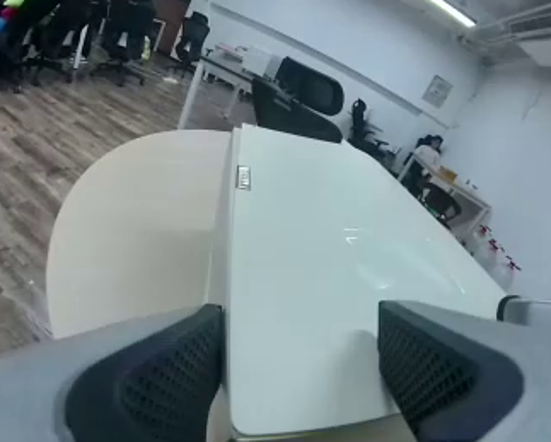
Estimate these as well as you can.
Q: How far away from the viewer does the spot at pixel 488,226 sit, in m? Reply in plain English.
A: The spot at pixel 488,226 lies at roughly 2.749 m from the camera.
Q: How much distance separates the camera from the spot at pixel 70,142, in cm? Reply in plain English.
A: The spot at pixel 70,142 lies at roughly 154.0 cm from the camera.
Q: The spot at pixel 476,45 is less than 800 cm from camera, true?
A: Yes
